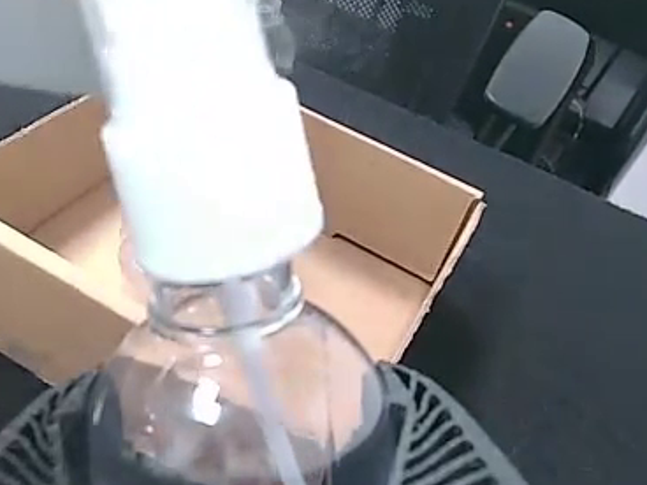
### Find the distance between pixel (7, 318) and the camera. (Unit: cm) Roughly is fine.
25cm

### What's the distance from my viewpoint to pixel (160, 484), in cm? Roughly is fine.
10cm

### Find the depth of pixel (582, 306). (Unit: cm) Roughly is fine.
36cm

### Estimate the distance from the camera to pixel (561, 352). (Unit: cm) Roughly is fine.
33cm

### I'd like to know the distance between pixel (561, 352) and pixel (60, 310). (Unit: cm) Roughly is fine.
20cm

